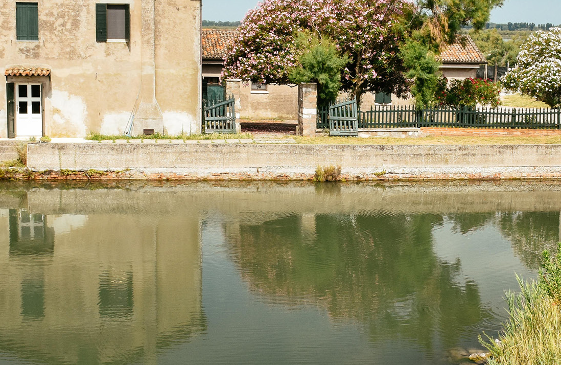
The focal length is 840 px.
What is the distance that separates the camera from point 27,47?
83.5 ft

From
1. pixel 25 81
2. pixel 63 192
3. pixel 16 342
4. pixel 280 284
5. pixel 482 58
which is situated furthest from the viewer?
pixel 482 58

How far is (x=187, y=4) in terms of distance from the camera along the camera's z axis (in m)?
25.6

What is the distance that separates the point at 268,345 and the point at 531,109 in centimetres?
2425

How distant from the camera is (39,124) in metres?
25.8

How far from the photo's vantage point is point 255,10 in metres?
31.7

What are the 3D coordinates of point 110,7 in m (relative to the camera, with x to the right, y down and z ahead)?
(-5.01, -5.17, 25.41)

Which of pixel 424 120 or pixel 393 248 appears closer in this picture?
pixel 393 248

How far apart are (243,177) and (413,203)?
496 cm

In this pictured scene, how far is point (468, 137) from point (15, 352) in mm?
20766

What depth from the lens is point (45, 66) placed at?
25.6 metres

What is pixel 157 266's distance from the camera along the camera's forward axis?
48.0 ft

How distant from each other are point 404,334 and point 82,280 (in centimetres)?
555

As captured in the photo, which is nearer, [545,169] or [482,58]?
[545,169]

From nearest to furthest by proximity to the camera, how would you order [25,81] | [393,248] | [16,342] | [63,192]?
[16,342] → [393,248] → [63,192] → [25,81]

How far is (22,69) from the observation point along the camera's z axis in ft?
83.2

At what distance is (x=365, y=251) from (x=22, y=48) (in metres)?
14.4

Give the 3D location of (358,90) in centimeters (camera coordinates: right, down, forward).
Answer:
(285, -334, 3042)

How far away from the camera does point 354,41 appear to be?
97.0 ft

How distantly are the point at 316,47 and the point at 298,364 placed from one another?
721 inches

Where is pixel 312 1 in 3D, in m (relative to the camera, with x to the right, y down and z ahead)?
(1.18, -6.53, 30.40)

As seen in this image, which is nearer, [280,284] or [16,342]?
[16,342]

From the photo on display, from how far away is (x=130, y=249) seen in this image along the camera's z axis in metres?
15.7
